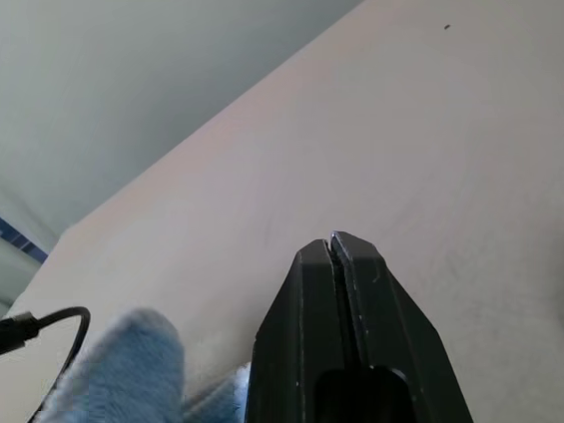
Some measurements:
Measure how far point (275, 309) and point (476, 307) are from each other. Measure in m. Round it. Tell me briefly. Point (275, 309) and point (476, 307) are 0.12 m apart.
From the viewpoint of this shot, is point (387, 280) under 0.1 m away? yes
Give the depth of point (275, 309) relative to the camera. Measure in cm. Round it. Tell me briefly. The estimated depth of point (275, 309) from the camera is 7 cm.
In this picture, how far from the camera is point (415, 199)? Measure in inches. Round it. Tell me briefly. Point (415, 199) lies at roughly 9 in from the camera.
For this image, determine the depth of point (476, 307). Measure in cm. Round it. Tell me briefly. The z-distance from the camera to point (476, 307) is 16 cm.
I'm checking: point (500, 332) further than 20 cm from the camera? no
